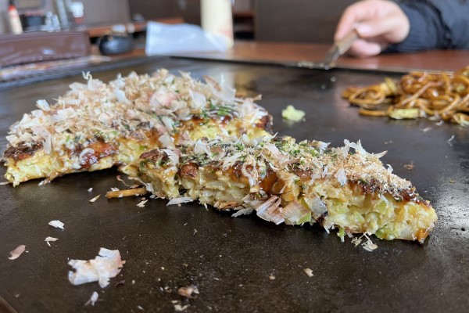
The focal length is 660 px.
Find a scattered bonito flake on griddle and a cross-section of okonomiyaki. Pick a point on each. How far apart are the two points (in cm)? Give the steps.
Scattered bonito flake on griddle: pixel (96, 268), depth ≈ 29.8 cm
Cross-section of okonomiyaki: pixel (289, 185), depth ≈ 32.2 cm
Difference in the image plane ≈ 9.6 cm
Depth difference = 32.2 - 29.8 = 2.4 cm
Total distance = √(difference in the image plane² + depth difference²) = √(9.6² + 2.4²) = 9.9 cm
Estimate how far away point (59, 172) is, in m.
0.38
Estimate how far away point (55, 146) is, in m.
0.38
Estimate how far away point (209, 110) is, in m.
0.41
